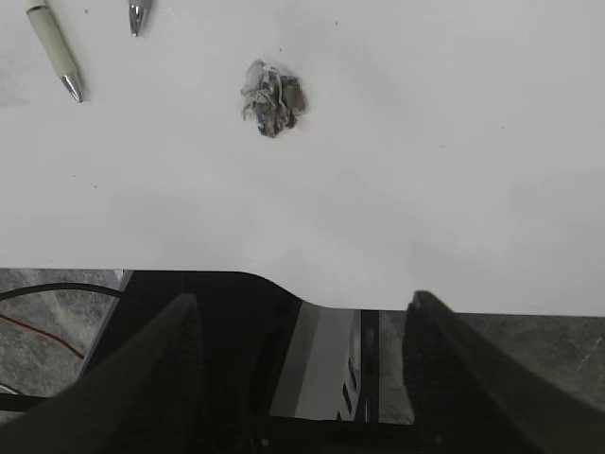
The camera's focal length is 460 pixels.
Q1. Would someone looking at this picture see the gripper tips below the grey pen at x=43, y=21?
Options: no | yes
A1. yes

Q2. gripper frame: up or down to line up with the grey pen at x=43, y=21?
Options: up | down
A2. up

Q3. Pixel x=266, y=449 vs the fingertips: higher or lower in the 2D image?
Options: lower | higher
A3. lower

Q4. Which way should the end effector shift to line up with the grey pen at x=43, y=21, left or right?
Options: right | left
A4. left

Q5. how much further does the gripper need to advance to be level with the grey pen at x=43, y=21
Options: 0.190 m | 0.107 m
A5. 0.190 m

